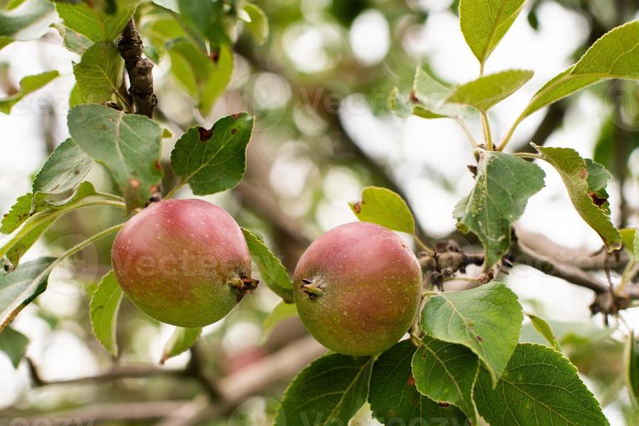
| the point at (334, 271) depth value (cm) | 32.2 |
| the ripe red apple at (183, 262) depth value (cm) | 30.9 |
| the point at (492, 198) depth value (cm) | 32.5 |
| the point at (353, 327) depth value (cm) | 31.9 |
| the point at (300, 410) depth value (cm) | 35.6 |
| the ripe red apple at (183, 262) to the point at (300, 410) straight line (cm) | 7.9 |
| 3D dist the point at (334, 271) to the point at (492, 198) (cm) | 5.7 |
